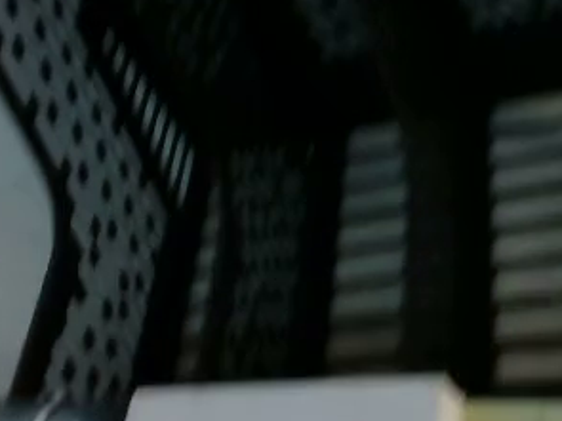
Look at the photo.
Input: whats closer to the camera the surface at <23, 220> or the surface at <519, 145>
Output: the surface at <519, 145>
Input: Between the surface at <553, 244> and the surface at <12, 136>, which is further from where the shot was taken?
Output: the surface at <12, 136>
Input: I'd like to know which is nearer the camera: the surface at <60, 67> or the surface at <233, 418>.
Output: the surface at <233, 418>
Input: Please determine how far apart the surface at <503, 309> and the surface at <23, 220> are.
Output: about 29.2 centimetres
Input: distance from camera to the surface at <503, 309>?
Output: about 50.2 centimetres
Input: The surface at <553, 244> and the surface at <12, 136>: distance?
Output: about 32.5 centimetres
